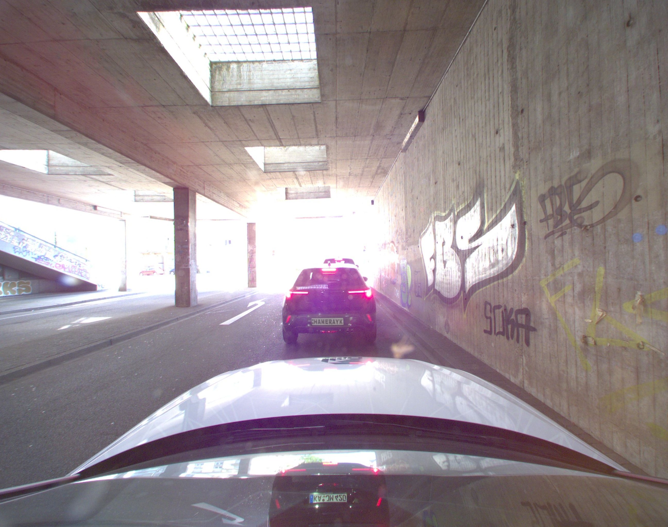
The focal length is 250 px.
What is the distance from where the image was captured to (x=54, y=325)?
6.50 meters

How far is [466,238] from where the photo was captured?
3977 millimetres

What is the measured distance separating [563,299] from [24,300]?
19.2 meters

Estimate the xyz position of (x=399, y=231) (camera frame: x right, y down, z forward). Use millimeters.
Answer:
(1988, -972, 8218)

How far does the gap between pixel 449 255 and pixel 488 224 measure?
1.29m

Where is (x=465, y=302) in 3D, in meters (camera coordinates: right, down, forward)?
(2.04, 0.65, 4.00)

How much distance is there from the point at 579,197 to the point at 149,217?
2067 centimetres

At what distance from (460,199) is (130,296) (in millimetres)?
16778

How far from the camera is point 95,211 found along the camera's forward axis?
13779mm

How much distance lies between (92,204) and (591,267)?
62.5 feet

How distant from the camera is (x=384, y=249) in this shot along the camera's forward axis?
10768 mm

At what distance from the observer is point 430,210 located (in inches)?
213

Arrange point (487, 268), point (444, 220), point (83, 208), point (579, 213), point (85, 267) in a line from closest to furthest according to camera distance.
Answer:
point (579, 213)
point (487, 268)
point (444, 220)
point (83, 208)
point (85, 267)

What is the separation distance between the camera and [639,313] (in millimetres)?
1702

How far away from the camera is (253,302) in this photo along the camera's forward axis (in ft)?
32.7

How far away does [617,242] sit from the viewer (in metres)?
1.84

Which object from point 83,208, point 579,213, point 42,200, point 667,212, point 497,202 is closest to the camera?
point 667,212

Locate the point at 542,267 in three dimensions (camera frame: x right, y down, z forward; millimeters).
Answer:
(2050, 55, 2515)

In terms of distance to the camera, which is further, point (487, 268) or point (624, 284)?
point (487, 268)

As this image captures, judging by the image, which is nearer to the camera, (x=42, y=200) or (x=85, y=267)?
(x=42, y=200)

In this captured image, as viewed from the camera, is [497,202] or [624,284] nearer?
[624,284]

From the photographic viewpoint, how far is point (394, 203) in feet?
28.8

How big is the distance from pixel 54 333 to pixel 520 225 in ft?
30.4
